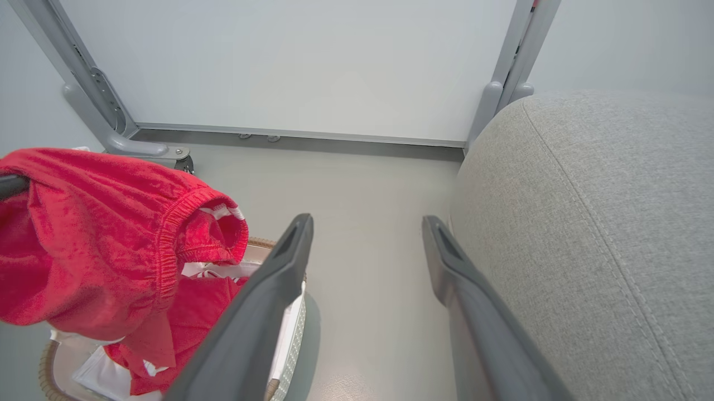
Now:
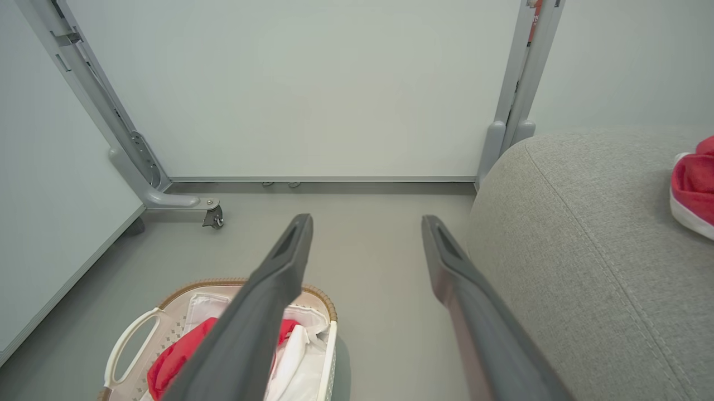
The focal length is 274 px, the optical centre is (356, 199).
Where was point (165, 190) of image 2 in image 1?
[131, 137]
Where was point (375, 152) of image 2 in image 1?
[362, 108]
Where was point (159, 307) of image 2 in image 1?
hidden
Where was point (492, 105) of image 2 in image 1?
[489, 66]
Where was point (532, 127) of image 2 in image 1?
[530, 90]
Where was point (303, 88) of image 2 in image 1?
[284, 27]
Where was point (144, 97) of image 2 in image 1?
[103, 27]
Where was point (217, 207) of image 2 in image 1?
[187, 157]
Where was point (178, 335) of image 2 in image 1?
hidden
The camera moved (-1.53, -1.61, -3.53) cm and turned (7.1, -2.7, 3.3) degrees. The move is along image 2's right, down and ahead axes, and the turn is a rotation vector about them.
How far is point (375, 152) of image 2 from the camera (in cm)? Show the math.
Match in image 1: (362, 108)
Lens distortion: small
Corrected for the turn = (362, 108) rotated by (-7.1, 2.7, -3.3) degrees = (370, 144)
Parallax in y = 144 - 152 = -8 px, too small to triangulate
Estimated depth ≈ 72.7 cm
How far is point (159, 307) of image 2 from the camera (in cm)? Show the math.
Match in image 1: hidden, so can't triangulate
Estimated depth ≈ 42.0 cm
